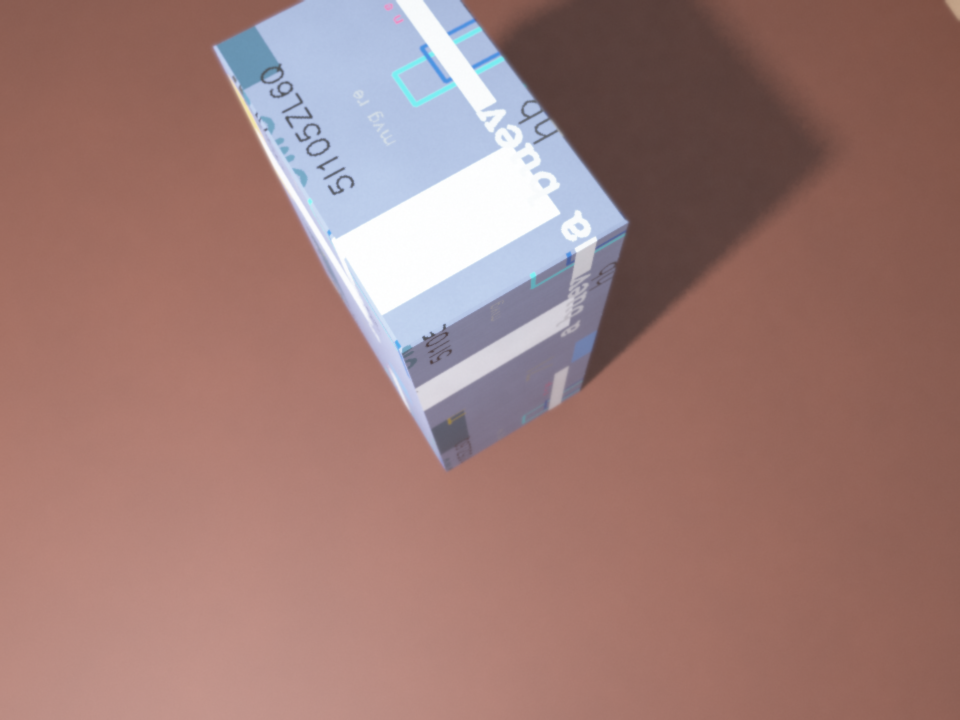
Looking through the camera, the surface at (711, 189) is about 38.0 cm away.
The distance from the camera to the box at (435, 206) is 20.9 cm.
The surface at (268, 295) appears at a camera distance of 37.1 cm.
